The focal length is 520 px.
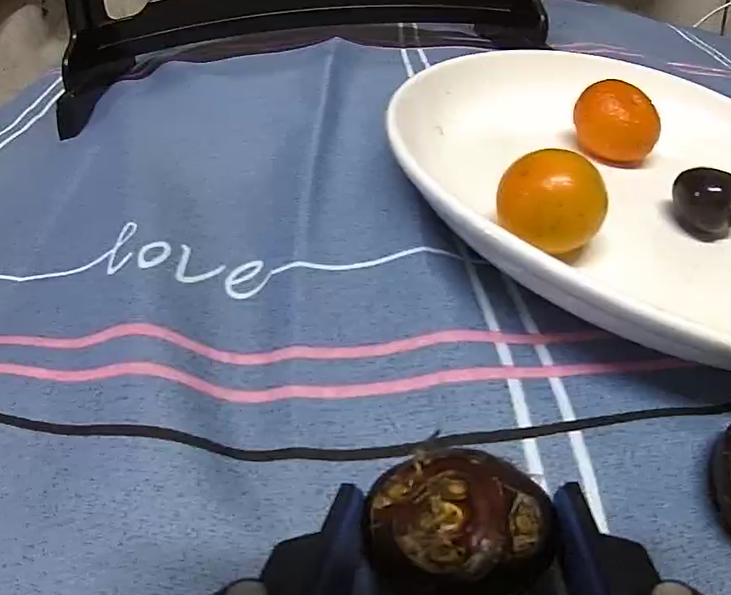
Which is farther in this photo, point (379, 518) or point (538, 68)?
point (538, 68)

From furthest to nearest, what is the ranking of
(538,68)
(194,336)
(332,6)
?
(332,6) > (538,68) > (194,336)

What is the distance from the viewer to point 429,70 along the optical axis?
246 mm

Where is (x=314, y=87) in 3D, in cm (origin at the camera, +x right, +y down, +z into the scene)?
(-3.5, -12.9, 30.2)

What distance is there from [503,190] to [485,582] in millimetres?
121

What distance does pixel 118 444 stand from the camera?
129 millimetres

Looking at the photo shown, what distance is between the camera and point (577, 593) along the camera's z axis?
81mm

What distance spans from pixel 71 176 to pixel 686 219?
0.987ft

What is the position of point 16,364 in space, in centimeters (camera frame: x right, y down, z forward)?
(-12.3, 1.8, 15.1)

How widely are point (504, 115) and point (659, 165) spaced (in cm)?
8.6

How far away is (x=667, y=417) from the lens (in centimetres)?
13.3

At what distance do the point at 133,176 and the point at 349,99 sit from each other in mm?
127

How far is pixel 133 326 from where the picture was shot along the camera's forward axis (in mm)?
159

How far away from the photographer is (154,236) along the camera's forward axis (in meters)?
0.195

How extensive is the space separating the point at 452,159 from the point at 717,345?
14.6cm

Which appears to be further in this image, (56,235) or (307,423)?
(56,235)

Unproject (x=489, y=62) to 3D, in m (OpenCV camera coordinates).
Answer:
(0.065, -0.135, 0.270)

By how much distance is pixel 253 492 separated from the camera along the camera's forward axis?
120 millimetres

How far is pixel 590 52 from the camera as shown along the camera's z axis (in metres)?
0.371

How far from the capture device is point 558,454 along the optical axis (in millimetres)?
127

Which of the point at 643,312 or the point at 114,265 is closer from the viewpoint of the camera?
the point at 643,312

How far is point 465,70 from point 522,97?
38mm

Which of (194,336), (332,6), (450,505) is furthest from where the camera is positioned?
(332,6)
